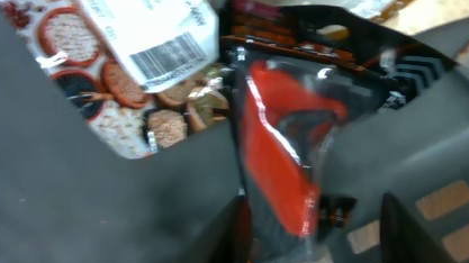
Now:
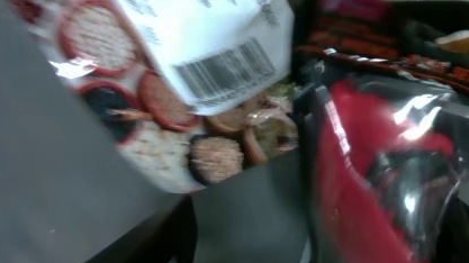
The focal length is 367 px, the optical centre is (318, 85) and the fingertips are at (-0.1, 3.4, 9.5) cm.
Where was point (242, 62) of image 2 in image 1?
[180, 49]
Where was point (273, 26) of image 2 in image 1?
[201, 23]
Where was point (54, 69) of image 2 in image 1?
[37, 62]
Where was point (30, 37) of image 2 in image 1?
[17, 37]
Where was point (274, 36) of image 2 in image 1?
[203, 30]
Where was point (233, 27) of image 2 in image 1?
[171, 24]
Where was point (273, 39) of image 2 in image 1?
[202, 33]
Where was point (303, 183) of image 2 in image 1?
[234, 140]
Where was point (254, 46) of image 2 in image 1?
[189, 38]
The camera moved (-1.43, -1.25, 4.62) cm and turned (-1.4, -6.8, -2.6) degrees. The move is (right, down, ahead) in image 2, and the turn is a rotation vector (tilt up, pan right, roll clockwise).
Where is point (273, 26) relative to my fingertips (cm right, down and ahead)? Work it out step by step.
Same point in image 1: (201, 23)
Lens distortion: small, but the parallax is too slight for a reliable depth
Depth by eye: about 10.3 cm
Right of the camera = (x - centre x) * depth / focal length = (273 - 318) * 10.3 / 367 = -1.3 cm
Down from the camera = (y - centre y) * depth / focal length = (26 - 85) * 10.3 / 367 = -1.7 cm
From the fingertips = (right, down, depth) - fingertips = (-1.3, -1.7, 10.3) - (-0.1, 3.4, 9.5) = (-1.2, -5.1, 0.8) cm
Between the fingers? no
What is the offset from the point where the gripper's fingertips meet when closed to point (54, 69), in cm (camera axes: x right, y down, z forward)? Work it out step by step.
Same point in image 1: (37, 62)
Lens distortion: small
With the camera's turn undone = (37, 62) rotated by (1.4, 6.8, 2.6) degrees = (101, 44)
Parallax in x = 101 - 54 = 47 px
Pixels from centre = 101 - 318 = -217 px
Depth = (focal length * move right - pixels from centre * move ahead) / parallax = (367 * (-1.43) - (-217) * 4.62) / 47 = (-524.81 - (-1002.54)) / 47 = 477.73 / 47 = 10.2 cm
Right of the camera = (x - centre x) * depth / focal length = (54 - 318) * 10.2 / 367 = -7.3 cm
Down from the camera = (y - centre y) * depth / focal length = (69 - 85) * 10.2 / 367 = -0.4 cm
From the fingertips = (right, down, depth) - fingertips = (-7.3, -0.4, 10.2) - (-0.1, 3.4, 9.5) = (-7.2, -3.8, 0.7) cm
Between the fingers? no
